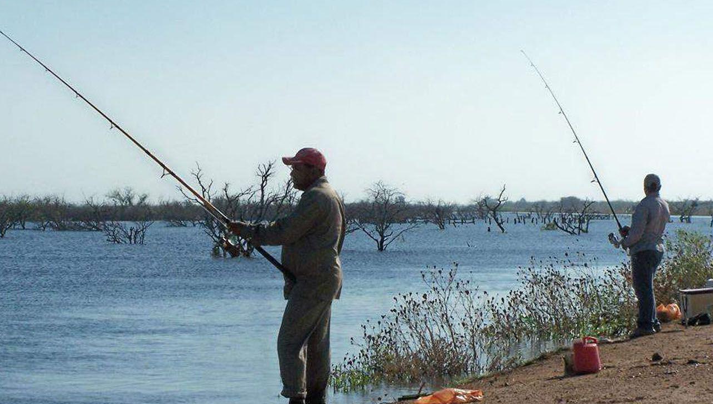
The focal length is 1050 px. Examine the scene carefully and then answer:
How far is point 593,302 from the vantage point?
14.8 meters

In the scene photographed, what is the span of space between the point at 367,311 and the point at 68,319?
21.6 ft

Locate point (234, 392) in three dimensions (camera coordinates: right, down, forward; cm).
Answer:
(-151, 235, 1302)

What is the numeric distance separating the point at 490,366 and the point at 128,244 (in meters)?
64.6

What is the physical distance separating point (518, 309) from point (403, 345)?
2.54 meters

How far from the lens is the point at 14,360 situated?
54.4 feet

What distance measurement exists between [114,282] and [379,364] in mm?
24086

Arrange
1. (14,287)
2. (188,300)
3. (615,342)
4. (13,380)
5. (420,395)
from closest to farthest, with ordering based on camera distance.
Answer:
(420,395), (615,342), (13,380), (188,300), (14,287)

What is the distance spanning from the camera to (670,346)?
1052 centimetres

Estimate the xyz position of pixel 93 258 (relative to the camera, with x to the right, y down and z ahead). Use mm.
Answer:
(-13201, 2854, 53044)

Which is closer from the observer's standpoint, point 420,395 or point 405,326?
point 420,395

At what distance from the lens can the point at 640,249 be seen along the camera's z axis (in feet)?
38.4

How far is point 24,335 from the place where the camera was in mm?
20027

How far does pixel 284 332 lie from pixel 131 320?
15.9 meters

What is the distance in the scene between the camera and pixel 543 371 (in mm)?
10324

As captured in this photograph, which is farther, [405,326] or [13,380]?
[405,326]

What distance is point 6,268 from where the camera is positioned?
43719 millimetres

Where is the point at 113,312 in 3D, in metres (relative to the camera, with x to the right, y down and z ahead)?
(-5.64, 2.57, 24.52)

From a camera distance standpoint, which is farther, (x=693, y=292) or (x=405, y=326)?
(x=405, y=326)

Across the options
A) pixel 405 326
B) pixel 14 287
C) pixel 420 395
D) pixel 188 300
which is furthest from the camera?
pixel 14 287

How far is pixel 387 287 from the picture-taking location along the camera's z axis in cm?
3101

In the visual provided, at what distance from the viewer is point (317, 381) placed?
7996 millimetres

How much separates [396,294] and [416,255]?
2996 cm
